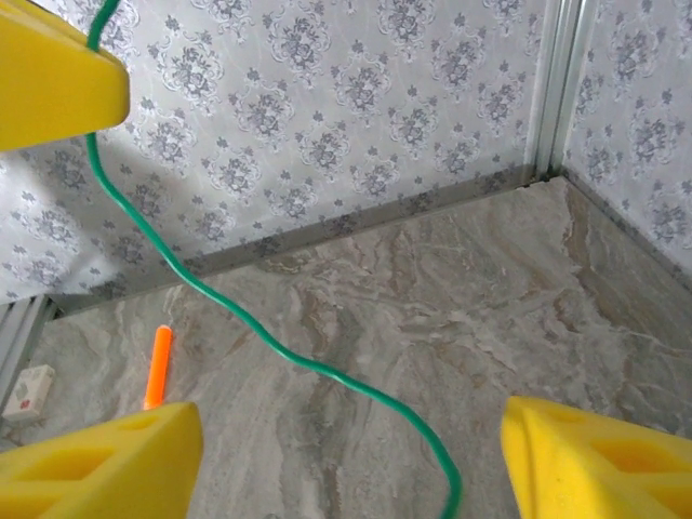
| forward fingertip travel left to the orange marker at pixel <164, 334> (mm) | 327 |
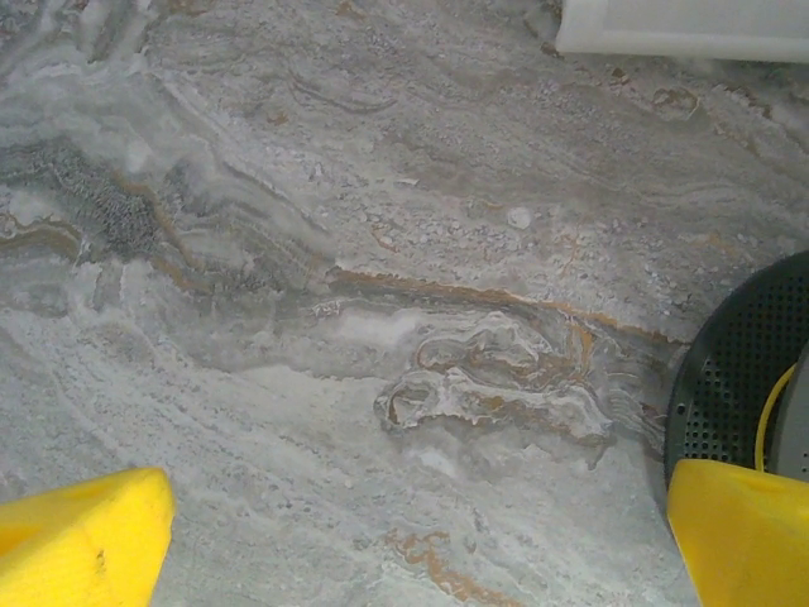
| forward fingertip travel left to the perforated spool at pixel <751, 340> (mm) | 126 |
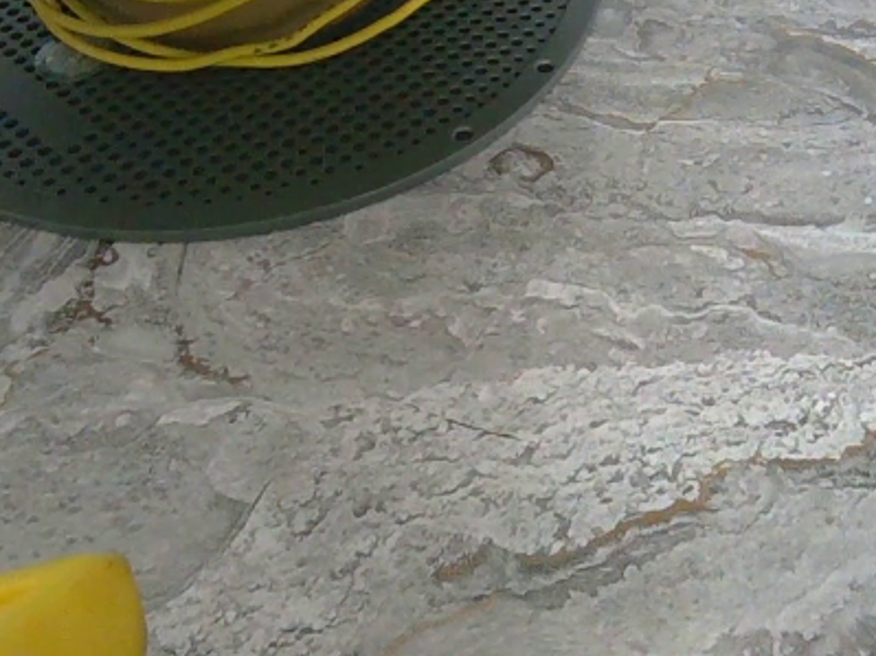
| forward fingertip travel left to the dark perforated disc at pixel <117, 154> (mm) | 118 |
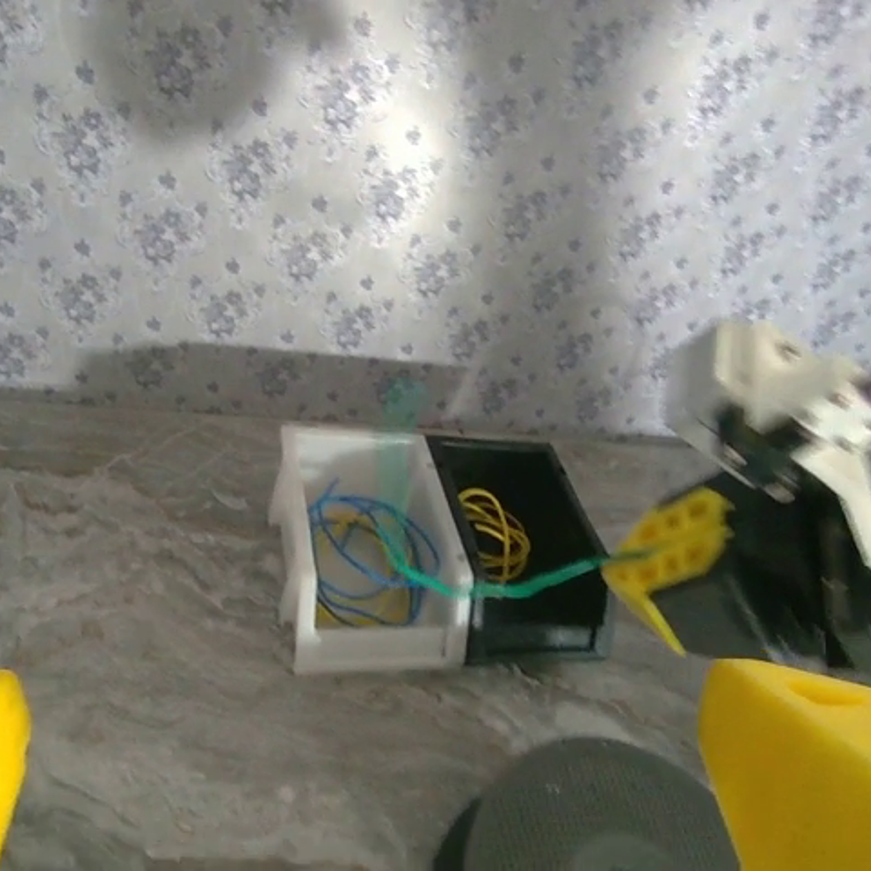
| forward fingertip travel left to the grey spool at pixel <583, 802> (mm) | 210 |
